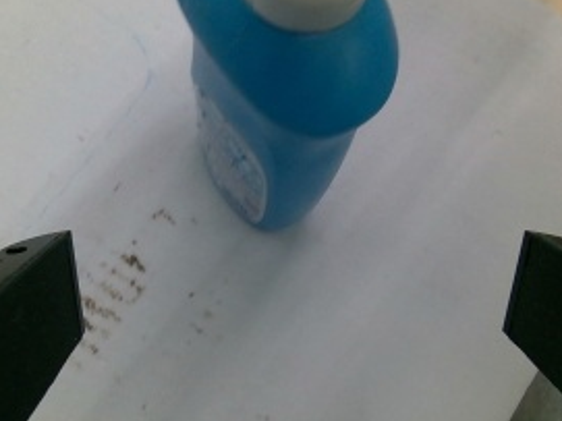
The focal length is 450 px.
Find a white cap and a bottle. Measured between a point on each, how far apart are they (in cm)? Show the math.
White cap: at (310, 11), depth ≈ 10.2 cm
Bottle: at (297, 46), depth ≈ 11.3 cm
Difference in the image plane ≈ 0.4 cm
Depth difference = 11.3 - 10.2 = 1.1 cm
Straight-line distance = √(difference in the image plane² + depth difference²) = √(0.4² + 1.1²) = 1.2 cm
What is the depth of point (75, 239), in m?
0.270
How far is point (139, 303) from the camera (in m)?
0.266
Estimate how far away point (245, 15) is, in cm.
11.3
